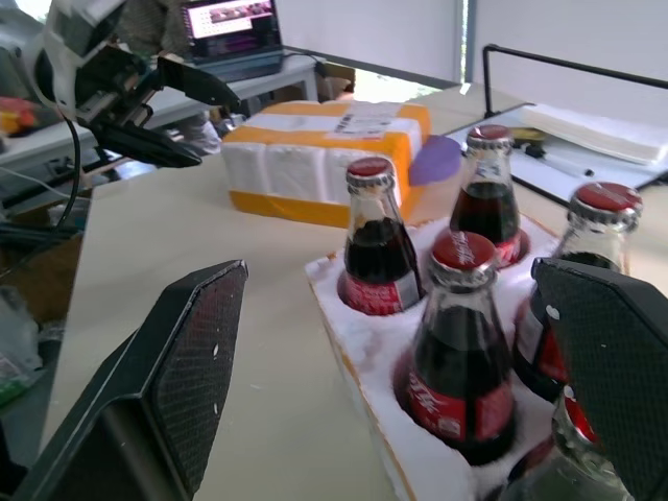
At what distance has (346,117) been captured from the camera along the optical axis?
0.562m

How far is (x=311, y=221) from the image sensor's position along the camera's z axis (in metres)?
0.536

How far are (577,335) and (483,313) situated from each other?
0.308 feet

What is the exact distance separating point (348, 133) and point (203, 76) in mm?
203

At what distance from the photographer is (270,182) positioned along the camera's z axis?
1.737 feet

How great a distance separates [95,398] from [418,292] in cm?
23.7

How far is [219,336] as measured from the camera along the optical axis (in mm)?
80

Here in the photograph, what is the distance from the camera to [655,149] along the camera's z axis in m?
0.485

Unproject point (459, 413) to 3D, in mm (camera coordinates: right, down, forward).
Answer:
(62, 78, 194)

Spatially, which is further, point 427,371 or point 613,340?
point 427,371

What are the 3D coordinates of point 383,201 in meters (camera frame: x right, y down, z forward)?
(0.032, -0.028, 0.245)

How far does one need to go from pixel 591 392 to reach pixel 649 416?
0.014 metres

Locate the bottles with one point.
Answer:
(459, 335)

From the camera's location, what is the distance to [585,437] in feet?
0.370

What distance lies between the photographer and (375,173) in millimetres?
236

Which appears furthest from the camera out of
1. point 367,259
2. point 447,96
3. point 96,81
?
point 447,96

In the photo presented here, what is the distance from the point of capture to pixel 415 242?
320 millimetres
